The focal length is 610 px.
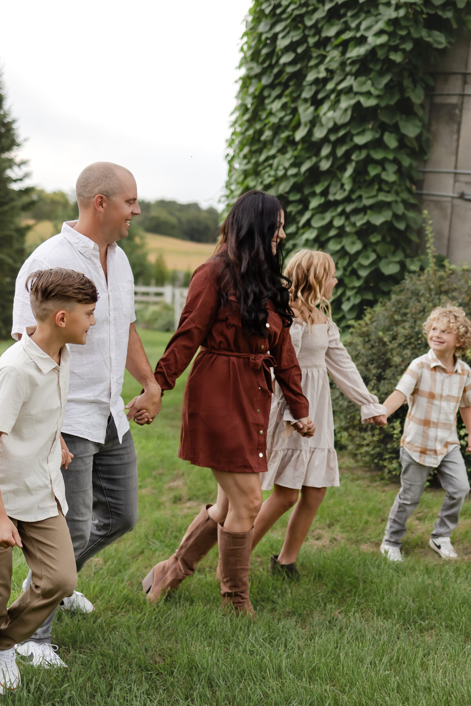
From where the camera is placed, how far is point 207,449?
2.86m

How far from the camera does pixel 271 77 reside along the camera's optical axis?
254 inches

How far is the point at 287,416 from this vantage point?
3.21m

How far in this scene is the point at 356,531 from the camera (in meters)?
4.19

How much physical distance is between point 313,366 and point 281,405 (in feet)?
1.02

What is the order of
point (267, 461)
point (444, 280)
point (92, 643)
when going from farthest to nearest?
point (444, 280)
point (267, 461)
point (92, 643)

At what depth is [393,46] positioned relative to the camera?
554cm

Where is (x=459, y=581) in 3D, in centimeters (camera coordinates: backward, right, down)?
(-330, 121, 124)

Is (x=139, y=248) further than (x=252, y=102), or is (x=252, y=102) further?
(x=139, y=248)

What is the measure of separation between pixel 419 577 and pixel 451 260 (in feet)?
11.6

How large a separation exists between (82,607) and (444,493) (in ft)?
10.2

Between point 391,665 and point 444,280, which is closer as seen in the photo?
point 391,665

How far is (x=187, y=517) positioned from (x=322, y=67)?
441 cm

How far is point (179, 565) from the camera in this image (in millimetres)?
3189

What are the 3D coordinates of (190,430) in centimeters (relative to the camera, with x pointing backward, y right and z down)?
(-292, -22, 37)

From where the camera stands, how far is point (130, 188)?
2641mm

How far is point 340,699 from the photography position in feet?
7.42

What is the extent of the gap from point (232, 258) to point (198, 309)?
0.30 metres

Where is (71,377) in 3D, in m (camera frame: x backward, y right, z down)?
(-2.58, -0.69, 0.10)

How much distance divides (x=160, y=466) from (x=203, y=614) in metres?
2.83

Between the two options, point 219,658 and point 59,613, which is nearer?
point 219,658

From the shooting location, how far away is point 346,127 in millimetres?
5824

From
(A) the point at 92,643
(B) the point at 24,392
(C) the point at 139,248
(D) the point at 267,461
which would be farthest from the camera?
(C) the point at 139,248
